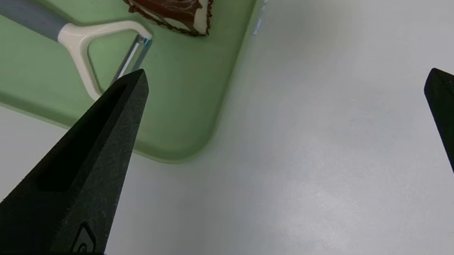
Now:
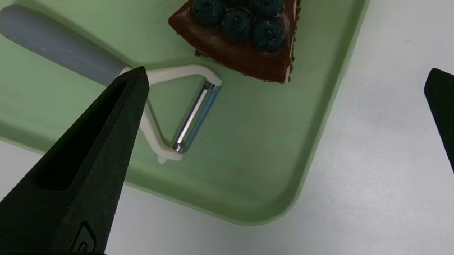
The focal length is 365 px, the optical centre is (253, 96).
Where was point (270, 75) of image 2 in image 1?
[182, 16]
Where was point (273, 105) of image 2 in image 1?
[195, 57]
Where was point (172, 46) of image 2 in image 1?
[111, 7]
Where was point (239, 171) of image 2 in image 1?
[165, 116]
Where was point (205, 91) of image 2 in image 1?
[137, 44]
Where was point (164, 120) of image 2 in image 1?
[101, 70]
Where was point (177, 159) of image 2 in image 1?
hidden
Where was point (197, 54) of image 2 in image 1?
[130, 10]
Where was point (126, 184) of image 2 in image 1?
[64, 128]
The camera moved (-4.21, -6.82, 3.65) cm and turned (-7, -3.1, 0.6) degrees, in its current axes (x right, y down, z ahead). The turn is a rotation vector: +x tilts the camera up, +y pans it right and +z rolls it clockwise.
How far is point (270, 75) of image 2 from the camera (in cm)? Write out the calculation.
Match in image 1: (182, 16)
Lens distortion: small
With the camera's turn undone = (182, 16) rotated by (7, 3.1, -0.6) degrees = (199, -31)
Parallax in y = -31 - 75 = -106 px
Pixels from centre = -31 - 96 = -127 px
Depth = (focal length * move down - pixels from centre * move ahead) / parallax = (365 * (-6.82) - (-127) * 3.65) / (-106) = (-2489.3 - (-463.55)) / (-106) = -2025.75 / (-106) = 19.1 cm
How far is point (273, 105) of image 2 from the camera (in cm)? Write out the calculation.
Match in image 1: (195, 57)
Lens distortion: small
With the camera's turn undone = (195, 57) rotated by (7, 3.1, -0.6) degrees = (213, 12)
Parallax in y = 12 - 105 = -93 px
Pixels from centre = 12 - 96 = -84 px
Depth = (focal length * move down - pixels from centre * move ahead) / parallax = (365 * (-6.82) - (-84) * 3.65) / (-93) = (-2489.3 - (-306.6)) / (-93) = -2182.7 / (-93) = 23.5 cm
